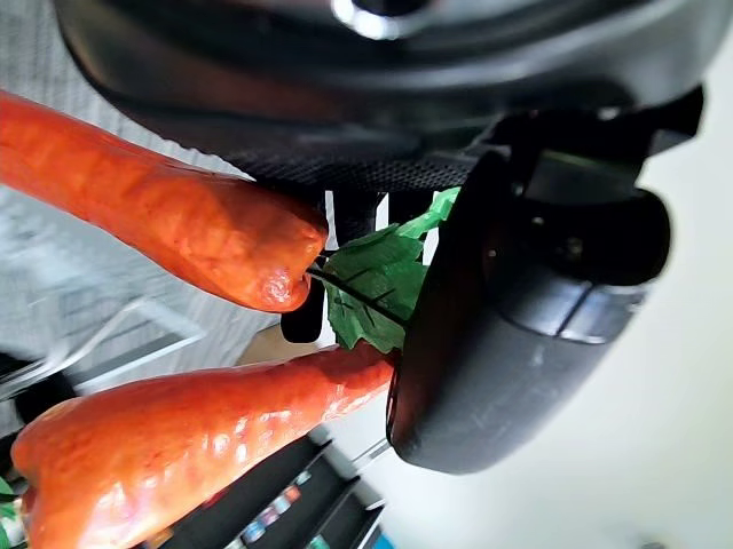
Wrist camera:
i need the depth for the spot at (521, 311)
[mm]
Somewhere near 59mm.

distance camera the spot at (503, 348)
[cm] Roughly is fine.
6cm from the camera.

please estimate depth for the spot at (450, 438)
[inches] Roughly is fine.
Close to 3in.

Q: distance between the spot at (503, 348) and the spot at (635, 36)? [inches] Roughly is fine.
2in or so.

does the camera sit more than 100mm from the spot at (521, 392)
no

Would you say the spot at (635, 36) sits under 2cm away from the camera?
no

